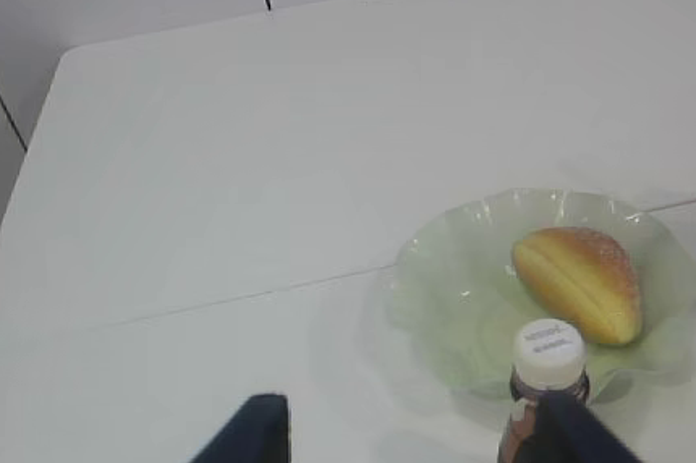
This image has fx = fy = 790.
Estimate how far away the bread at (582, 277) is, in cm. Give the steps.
Physical span ≈ 10.2 cm
Edges: (537, 232), (638, 333)
Span in pixels = sqrt((638 - 537)^2 + (333 - 232)^2) = 143 px
Depth = focal length * physical span / span in pixels = 790 * 10.2 / 143 = 56.3 cm
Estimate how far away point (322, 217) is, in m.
0.73
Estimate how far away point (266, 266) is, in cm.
69.1
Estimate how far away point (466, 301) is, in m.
0.61
